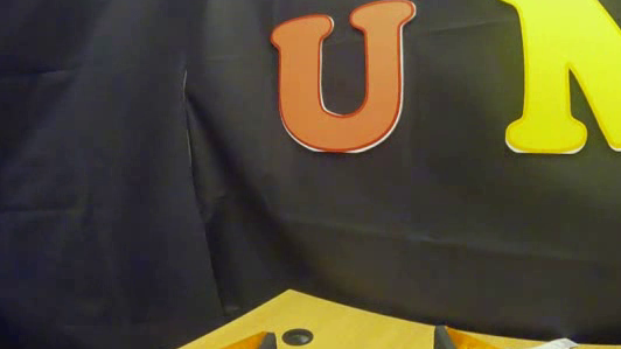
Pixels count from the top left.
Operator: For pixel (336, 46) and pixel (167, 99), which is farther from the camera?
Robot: pixel (167, 99)
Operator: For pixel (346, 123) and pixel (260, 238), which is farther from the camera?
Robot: pixel (260, 238)
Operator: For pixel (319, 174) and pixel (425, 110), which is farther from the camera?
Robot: pixel (319, 174)
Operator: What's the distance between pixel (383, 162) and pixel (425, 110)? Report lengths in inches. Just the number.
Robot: 5.1
